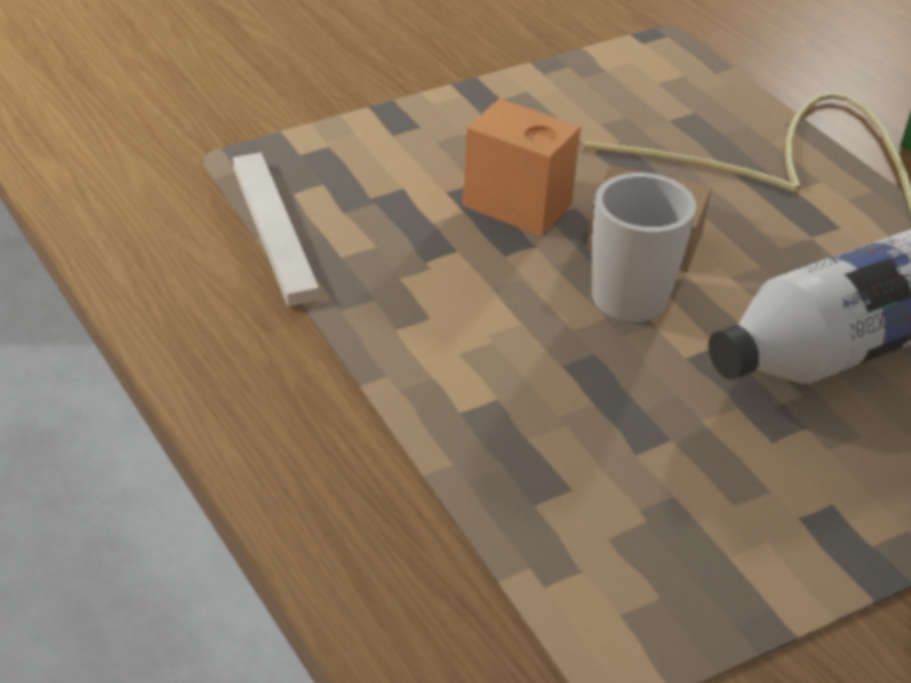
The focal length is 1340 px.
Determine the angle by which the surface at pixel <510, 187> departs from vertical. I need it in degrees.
0
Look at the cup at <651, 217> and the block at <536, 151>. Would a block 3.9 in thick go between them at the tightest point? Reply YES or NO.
NO
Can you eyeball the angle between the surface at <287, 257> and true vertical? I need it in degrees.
90
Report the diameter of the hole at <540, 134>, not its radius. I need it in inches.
0.9
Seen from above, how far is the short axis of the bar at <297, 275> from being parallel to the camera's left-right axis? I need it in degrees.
22
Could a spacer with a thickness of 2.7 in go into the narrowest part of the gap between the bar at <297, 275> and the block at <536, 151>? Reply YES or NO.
YES
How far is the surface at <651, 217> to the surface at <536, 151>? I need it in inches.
3.5
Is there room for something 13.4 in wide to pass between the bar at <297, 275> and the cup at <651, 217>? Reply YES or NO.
NO
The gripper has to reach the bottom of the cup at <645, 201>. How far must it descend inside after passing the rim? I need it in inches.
2.9
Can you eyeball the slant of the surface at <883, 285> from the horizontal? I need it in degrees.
28
